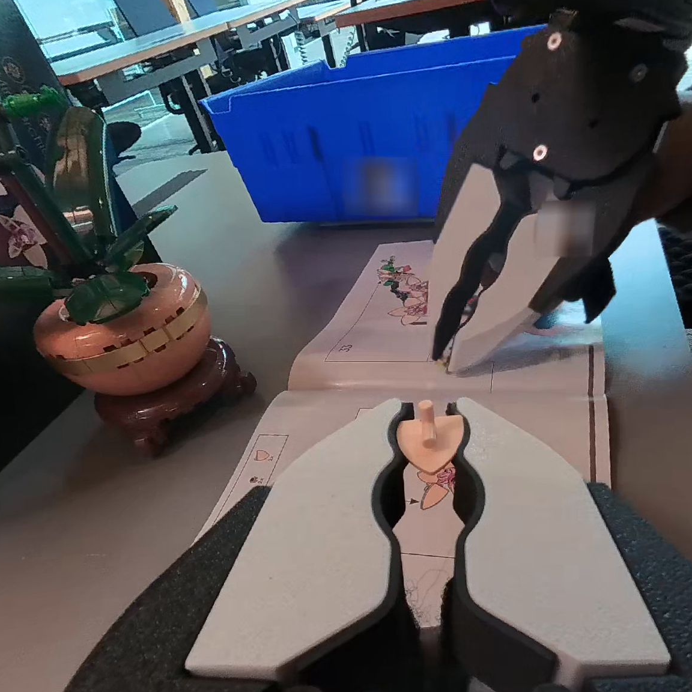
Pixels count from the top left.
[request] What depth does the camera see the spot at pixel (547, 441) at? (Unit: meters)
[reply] 0.203 m
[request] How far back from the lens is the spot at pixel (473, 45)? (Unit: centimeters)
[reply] 52.2 cm
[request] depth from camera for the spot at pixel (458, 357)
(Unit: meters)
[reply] 0.241 m
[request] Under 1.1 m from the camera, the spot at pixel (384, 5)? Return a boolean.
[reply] false
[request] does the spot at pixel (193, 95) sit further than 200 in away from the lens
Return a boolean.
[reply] false
